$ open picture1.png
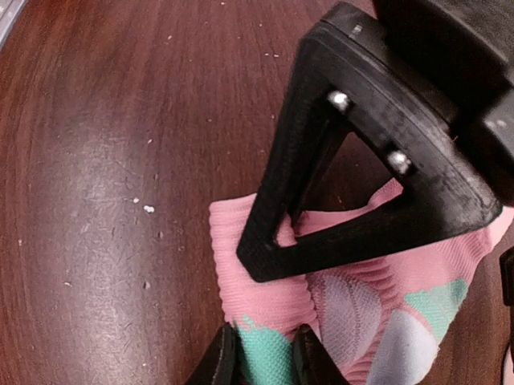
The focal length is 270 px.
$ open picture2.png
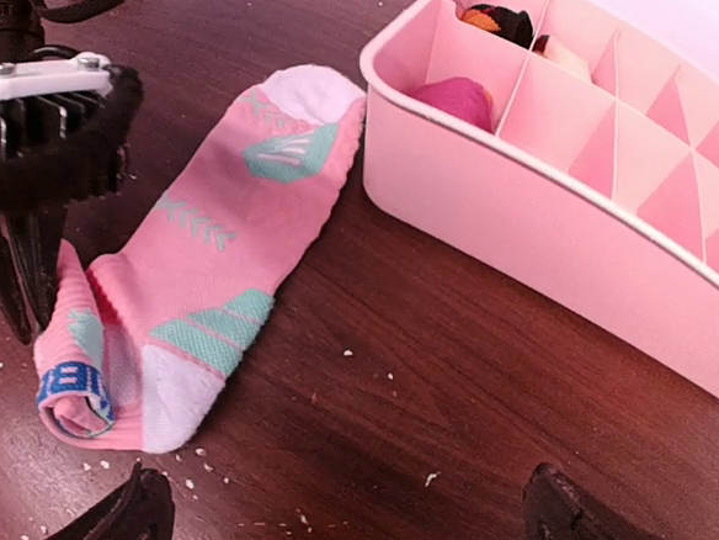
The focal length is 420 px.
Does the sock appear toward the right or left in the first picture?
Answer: Right.
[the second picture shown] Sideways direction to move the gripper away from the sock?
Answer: Right.
